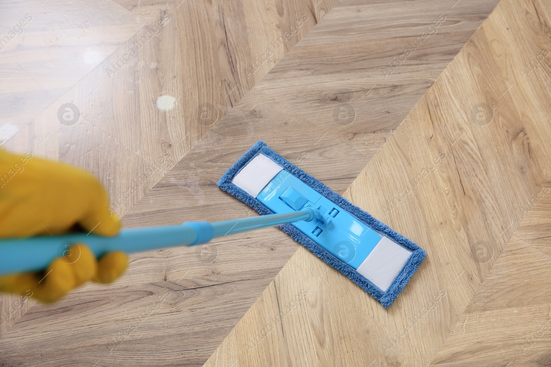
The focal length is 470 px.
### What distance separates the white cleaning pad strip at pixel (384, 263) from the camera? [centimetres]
88 cm from the camera.

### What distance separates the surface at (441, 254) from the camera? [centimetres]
89 cm from the camera.

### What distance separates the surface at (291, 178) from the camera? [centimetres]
93 cm from the camera.

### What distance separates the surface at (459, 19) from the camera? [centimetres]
105 cm from the camera.

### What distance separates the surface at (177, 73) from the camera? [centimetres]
102 cm from the camera.

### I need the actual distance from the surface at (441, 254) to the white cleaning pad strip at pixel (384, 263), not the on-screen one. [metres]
My estimate is 0.11 m.

